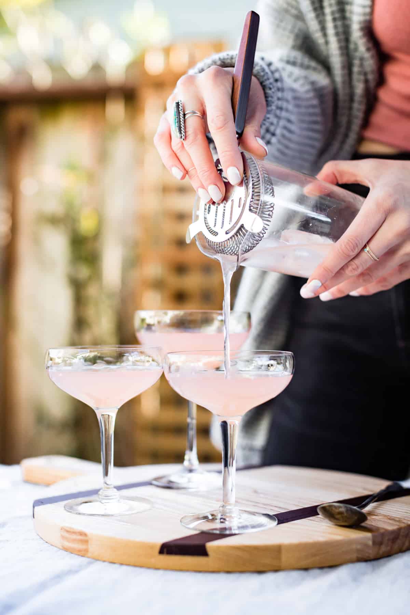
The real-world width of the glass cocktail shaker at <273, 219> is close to 88 millimetres.
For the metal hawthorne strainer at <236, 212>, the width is 73 millimetres.
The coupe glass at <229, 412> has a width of 81 millimetres.
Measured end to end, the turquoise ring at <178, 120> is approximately 32 millimetres.
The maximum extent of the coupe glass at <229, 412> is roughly 135 millimetres.
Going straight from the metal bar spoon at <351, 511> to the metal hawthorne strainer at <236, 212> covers 238 millimetres.
